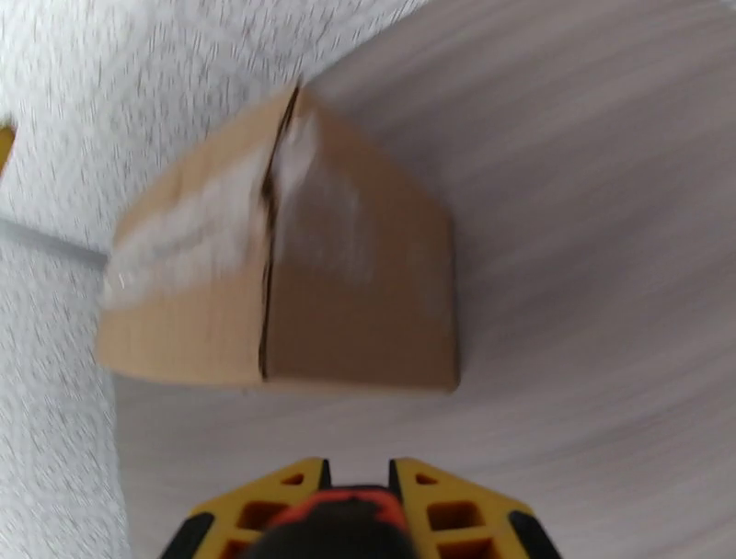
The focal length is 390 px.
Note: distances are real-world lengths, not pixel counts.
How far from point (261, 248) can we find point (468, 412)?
0.565ft

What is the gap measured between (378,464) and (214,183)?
21.8cm

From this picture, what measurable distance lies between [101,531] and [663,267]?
0.944 m

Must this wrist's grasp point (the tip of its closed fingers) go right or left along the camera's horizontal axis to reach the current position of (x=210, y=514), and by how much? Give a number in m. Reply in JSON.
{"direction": "left", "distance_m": 0.032}

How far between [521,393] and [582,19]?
0.323 meters

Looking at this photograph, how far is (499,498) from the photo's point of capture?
6.5 centimetres

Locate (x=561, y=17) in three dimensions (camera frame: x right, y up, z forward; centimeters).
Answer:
(18.4, 24.6, 25.1)

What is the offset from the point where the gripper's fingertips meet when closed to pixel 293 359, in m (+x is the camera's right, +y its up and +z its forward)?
(-0.027, 0.022, 0.042)

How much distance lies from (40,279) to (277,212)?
32.20 inches

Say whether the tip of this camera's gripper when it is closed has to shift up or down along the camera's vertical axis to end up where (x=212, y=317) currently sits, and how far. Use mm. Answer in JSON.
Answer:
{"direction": "up", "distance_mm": 35}

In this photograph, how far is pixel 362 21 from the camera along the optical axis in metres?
0.404

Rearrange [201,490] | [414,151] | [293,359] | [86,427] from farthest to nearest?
[86,427], [201,490], [414,151], [293,359]

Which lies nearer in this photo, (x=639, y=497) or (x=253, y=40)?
(x=639, y=497)

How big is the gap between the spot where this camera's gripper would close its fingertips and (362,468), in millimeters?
200

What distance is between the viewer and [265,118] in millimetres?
160

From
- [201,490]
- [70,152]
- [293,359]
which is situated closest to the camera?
[293,359]

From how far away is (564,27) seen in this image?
9.77 inches

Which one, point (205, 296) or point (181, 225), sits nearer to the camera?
point (205, 296)

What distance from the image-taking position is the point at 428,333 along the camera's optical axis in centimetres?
21.7

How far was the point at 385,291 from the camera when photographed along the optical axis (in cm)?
18.7

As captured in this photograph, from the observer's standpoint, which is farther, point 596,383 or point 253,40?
point 253,40

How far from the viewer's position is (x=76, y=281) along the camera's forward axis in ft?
2.240

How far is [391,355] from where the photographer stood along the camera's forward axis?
18.3 cm

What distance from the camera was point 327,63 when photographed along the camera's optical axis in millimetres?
458

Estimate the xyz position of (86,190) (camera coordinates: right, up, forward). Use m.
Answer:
(-0.518, 0.171, 0.561)

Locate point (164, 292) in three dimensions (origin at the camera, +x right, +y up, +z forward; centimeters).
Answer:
(-10.0, -0.5, 17.5)
